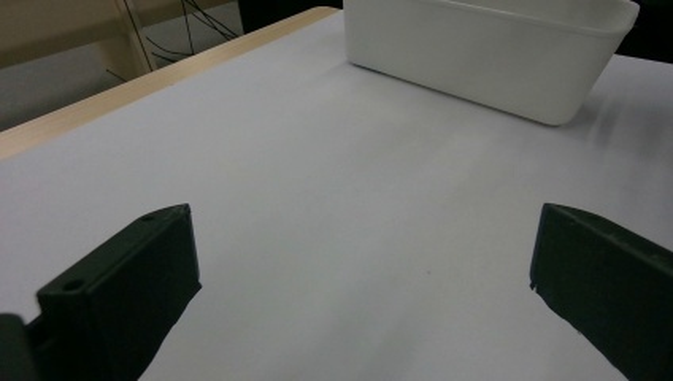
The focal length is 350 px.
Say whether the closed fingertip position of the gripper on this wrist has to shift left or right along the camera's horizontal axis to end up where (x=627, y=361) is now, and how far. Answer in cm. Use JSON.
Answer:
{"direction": "right", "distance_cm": 4.5}

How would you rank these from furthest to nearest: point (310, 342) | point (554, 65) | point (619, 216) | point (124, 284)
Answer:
1. point (554, 65)
2. point (619, 216)
3. point (310, 342)
4. point (124, 284)

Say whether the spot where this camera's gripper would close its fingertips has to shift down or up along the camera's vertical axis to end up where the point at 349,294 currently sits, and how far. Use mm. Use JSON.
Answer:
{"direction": "down", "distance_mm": 57}

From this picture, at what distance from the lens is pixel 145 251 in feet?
0.22

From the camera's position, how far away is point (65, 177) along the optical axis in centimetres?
28.8

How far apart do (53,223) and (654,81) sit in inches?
25.10

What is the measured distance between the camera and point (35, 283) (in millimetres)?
215

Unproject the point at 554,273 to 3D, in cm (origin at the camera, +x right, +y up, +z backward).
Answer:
(4.9, -1.9, -7.7)

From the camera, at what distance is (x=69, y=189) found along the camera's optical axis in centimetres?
27.6

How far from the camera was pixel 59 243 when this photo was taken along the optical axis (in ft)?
0.78

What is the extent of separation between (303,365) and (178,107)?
30.5 centimetres

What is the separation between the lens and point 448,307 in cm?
20.8

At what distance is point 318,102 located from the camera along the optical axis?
0.38 meters

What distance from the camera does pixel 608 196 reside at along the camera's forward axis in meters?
0.28

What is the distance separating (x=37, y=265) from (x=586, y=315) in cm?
29.3

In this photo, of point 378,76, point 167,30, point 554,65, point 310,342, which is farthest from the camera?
point 167,30

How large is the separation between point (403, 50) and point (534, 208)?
0.713 ft

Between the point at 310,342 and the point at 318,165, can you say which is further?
the point at 318,165

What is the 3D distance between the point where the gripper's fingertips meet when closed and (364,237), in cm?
13.5

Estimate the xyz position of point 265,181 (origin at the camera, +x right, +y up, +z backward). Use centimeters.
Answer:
(-5.9, 0.8, -28.7)

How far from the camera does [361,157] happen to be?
12.26 inches

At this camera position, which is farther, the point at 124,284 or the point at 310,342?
the point at 310,342

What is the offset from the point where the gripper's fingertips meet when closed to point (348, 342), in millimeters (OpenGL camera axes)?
(-3, -77, -79)

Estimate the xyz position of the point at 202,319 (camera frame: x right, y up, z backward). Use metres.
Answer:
(-0.078, -0.075, -0.200)

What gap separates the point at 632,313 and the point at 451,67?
0.34m

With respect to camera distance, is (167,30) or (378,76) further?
(167,30)
